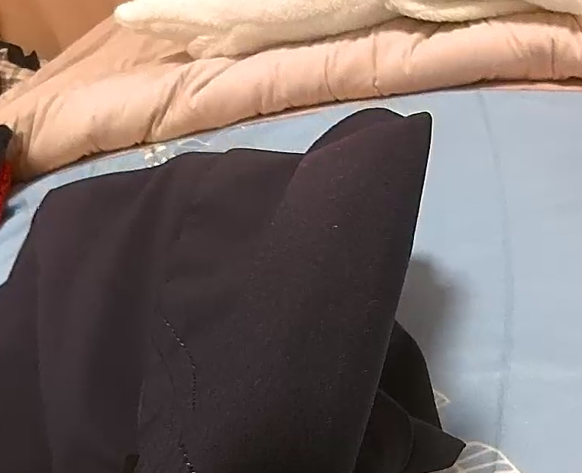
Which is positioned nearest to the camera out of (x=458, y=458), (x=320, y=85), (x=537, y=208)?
(x=458, y=458)

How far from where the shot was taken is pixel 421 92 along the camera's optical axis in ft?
1.28

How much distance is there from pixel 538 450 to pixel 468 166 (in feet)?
0.60

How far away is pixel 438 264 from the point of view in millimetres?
211

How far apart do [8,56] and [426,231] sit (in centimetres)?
113.8

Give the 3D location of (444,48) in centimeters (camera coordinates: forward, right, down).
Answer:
(36.5, 13.5, -16.5)

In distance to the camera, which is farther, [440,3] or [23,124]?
[23,124]

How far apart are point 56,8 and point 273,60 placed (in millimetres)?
907

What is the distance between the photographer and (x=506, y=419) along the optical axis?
13.7 cm

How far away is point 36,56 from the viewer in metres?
1.05

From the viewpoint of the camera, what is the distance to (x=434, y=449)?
0.431 ft

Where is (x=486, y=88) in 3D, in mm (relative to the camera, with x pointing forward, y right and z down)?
(371, 173, -135)

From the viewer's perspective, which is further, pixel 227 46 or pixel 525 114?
pixel 227 46

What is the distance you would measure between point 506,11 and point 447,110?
11.6 centimetres

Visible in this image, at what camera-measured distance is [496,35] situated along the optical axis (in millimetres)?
346

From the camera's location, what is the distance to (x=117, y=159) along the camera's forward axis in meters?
0.48

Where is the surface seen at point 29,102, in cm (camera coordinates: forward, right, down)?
(56.0, -34.4, -20.6)

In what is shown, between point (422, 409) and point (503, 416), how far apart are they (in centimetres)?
2.9

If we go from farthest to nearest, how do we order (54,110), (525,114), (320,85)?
(54,110) > (320,85) > (525,114)

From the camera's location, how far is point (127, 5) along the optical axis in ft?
1.51

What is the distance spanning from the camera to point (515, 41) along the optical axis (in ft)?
1.11

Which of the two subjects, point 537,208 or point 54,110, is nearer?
point 537,208

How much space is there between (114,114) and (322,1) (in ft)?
0.85
